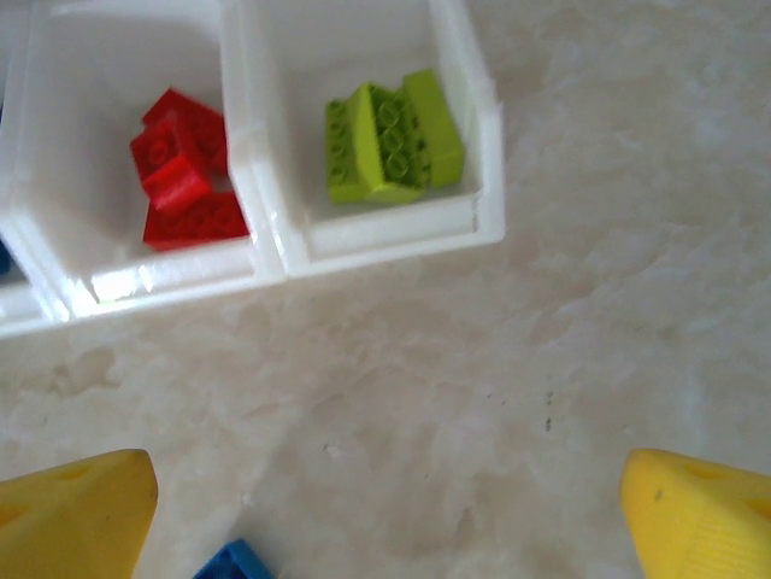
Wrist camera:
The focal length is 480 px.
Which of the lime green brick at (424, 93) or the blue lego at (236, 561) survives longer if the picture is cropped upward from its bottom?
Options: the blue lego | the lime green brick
the lime green brick
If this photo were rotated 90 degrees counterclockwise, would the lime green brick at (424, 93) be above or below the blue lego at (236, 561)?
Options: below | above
above
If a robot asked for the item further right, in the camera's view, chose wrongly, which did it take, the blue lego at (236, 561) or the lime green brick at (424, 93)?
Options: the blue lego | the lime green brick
the blue lego
